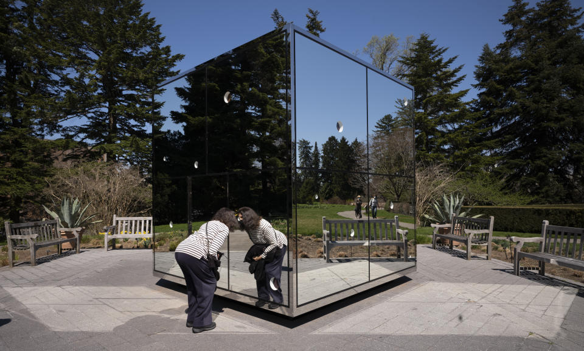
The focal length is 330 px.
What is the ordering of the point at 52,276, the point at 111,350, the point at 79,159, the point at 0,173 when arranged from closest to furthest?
1. the point at 111,350
2. the point at 52,276
3. the point at 0,173
4. the point at 79,159

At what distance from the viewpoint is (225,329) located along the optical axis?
3.98m

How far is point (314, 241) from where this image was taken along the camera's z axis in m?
4.37

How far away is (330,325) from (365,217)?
5.99 feet

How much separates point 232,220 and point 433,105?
28991mm

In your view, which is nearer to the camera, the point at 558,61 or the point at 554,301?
the point at 554,301

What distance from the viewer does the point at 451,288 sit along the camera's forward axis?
5.65 meters

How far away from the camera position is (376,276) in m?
5.36

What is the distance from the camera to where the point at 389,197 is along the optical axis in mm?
5828

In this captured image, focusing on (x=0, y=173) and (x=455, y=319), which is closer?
(x=455, y=319)

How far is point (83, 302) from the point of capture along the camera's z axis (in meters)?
5.05

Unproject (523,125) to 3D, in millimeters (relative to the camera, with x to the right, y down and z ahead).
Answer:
(19042, -4129, 26953)

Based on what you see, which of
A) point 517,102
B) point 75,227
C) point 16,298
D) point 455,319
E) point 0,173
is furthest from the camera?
point 517,102

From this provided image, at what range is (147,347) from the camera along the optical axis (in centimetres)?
347

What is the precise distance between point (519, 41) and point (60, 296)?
35.5m

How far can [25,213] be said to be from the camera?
19766 millimetres

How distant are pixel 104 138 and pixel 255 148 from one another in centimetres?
2200

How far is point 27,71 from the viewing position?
67.2 ft

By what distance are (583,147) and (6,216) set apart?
38028mm

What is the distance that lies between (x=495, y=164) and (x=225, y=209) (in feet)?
96.5

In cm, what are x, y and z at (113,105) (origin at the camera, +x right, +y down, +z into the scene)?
(-1216, -474, 2231)

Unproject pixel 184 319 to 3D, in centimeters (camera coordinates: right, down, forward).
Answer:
(-143, 191, 434)

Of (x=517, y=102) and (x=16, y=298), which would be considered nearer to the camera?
(x=16, y=298)
